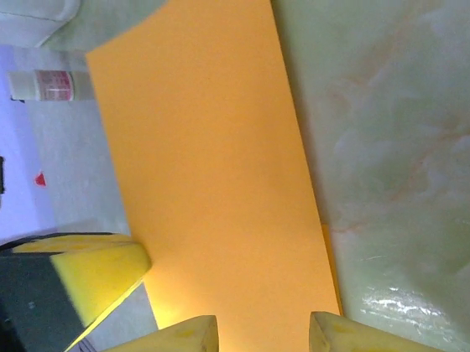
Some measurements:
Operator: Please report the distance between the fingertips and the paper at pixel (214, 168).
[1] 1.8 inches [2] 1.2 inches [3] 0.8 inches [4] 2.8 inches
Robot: [4]
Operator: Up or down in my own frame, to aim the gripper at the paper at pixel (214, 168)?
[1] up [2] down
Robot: [1]
